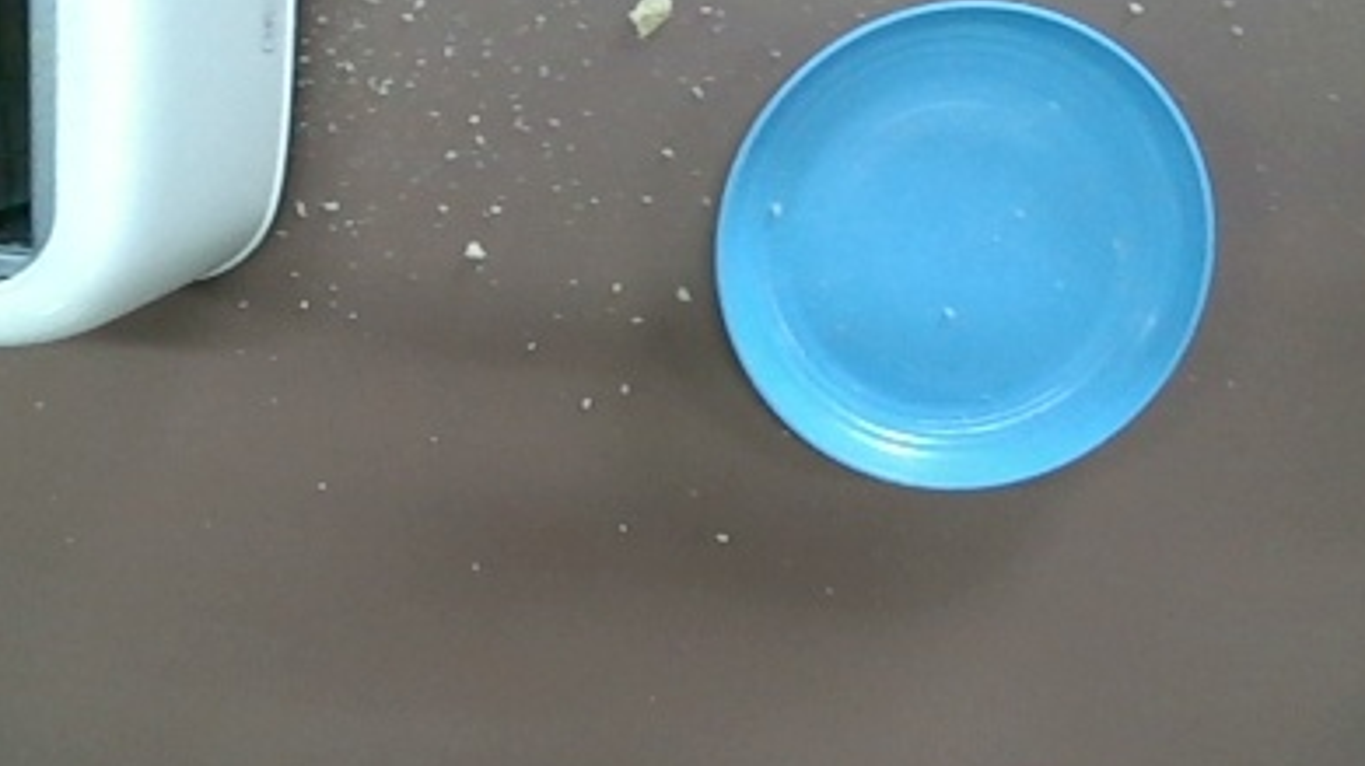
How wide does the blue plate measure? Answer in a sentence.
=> I'd say 0.197 m.
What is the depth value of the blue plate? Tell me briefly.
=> Looks like 0.553 m.
